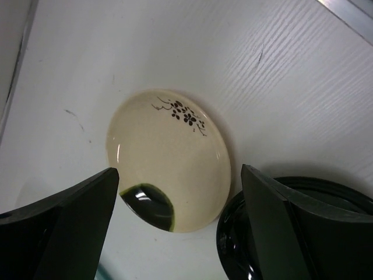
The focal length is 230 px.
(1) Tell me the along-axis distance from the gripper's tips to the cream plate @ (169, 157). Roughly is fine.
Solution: Projected onto the approach axis, the distance from the fingertips to the cream plate @ (169, 157) comes to 6 cm.
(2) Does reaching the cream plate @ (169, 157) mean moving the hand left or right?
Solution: Measured against the claw, the cream plate @ (169, 157) lies left.
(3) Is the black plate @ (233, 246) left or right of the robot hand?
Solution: With the gripper as reference, the black plate @ (233, 246) sits to the right.
